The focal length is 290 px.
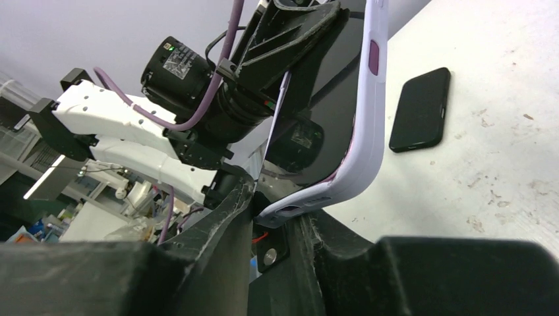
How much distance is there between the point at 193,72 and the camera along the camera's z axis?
26.8 cm

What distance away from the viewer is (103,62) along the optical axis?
0.645 metres

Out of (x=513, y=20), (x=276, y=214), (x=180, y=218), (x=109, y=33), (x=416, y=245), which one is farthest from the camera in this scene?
(x=180, y=218)

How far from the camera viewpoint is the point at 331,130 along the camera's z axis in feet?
0.330

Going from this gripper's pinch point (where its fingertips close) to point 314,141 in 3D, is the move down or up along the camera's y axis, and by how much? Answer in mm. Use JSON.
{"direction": "up", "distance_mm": 24}

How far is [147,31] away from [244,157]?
1.291 ft

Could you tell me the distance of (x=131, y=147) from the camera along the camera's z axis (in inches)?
17.58

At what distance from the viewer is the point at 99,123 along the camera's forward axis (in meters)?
0.384

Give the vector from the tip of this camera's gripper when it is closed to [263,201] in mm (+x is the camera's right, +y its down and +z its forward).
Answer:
(-3, 1, -27)

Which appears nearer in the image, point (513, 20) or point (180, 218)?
point (513, 20)

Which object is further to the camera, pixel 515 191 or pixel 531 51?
pixel 531 51

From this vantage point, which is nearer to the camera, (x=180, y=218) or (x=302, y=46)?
(x=302, y=46)

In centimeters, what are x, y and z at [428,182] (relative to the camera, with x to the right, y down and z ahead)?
(19.2, 3.1, 36.3)

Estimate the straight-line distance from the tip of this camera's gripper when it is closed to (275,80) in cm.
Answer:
8.2

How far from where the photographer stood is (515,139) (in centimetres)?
31.5

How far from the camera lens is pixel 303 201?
0.098 meters

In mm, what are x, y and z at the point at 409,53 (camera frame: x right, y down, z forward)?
(257, -203, 556)

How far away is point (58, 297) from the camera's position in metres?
0.029

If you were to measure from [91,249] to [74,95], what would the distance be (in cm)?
44.6

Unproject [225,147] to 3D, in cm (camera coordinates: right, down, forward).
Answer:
(-6.1, -1.2, 34.0)

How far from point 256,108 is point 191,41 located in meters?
0.479

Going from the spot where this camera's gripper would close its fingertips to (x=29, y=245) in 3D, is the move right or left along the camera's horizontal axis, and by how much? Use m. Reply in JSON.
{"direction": "left", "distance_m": 0.026}

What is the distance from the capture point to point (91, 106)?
1.233 ft

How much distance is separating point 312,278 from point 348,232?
0.062ft

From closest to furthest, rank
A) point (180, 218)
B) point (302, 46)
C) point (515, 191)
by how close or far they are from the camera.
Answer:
1. point (302, 46)
2. point (515, 191)
3. point (180, 218)

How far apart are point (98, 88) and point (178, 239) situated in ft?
1.317

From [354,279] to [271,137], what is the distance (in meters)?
0.111
